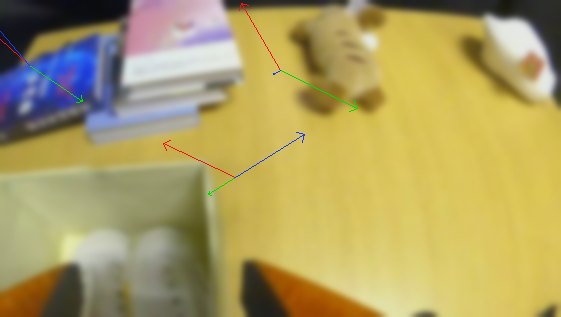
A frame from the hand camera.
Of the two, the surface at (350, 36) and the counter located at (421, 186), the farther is the surface at (350, 36).
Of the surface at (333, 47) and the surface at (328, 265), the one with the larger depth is the surface at (333, 47).
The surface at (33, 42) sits 0.583 m from the camera.
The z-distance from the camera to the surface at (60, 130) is 0.432 m.
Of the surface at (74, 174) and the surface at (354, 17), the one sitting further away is the surface at (354, 17).
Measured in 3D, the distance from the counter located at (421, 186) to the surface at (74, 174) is 0.399 m.
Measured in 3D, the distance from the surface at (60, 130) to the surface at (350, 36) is 0.480 m.
